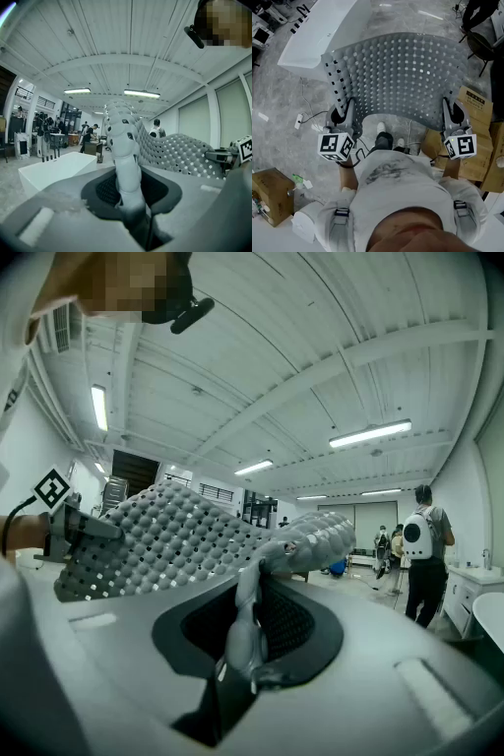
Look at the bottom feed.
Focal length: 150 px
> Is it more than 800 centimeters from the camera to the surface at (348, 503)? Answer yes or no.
No.
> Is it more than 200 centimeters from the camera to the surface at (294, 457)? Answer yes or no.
Yes.
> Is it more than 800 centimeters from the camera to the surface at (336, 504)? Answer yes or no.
No.
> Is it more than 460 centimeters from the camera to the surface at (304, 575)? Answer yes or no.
No.
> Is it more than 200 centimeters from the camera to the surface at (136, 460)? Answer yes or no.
Yes.
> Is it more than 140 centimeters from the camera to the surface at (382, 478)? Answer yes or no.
Yes.
